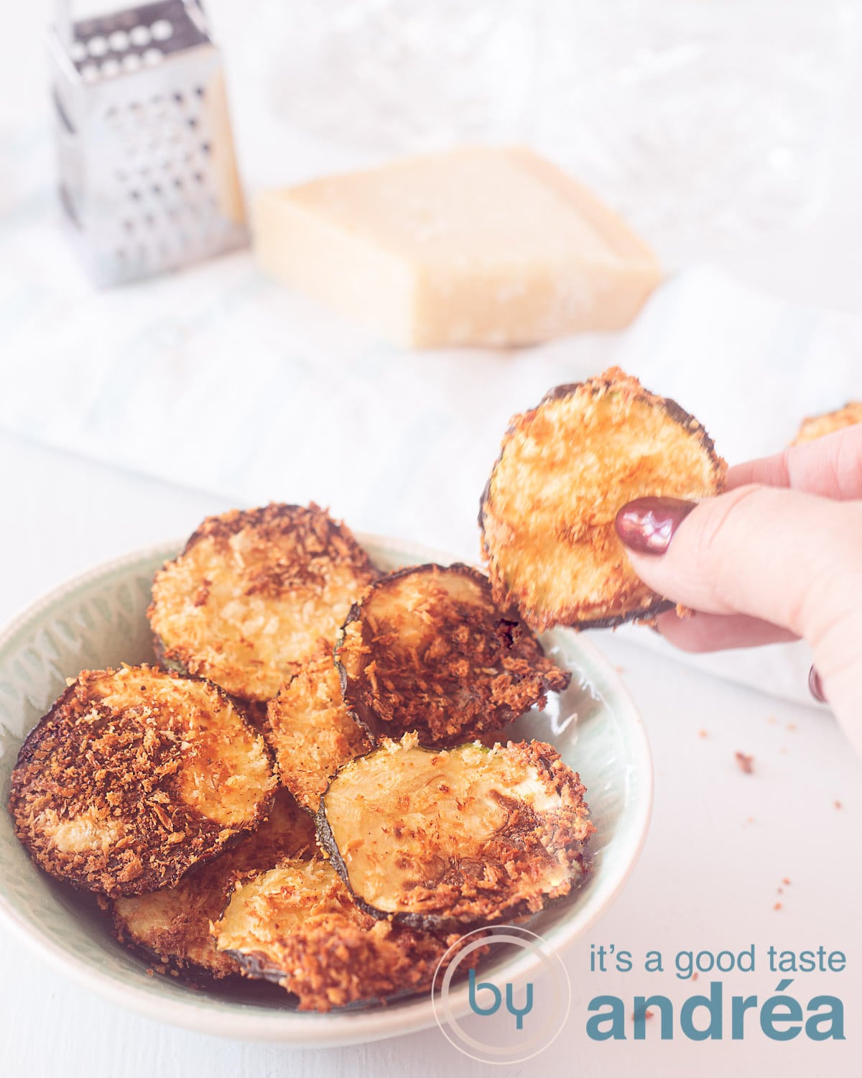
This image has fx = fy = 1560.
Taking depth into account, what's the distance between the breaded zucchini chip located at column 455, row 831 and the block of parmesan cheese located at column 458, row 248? 9.9 in
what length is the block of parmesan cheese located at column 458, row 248 5.1 in
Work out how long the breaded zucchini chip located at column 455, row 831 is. 1.9 in
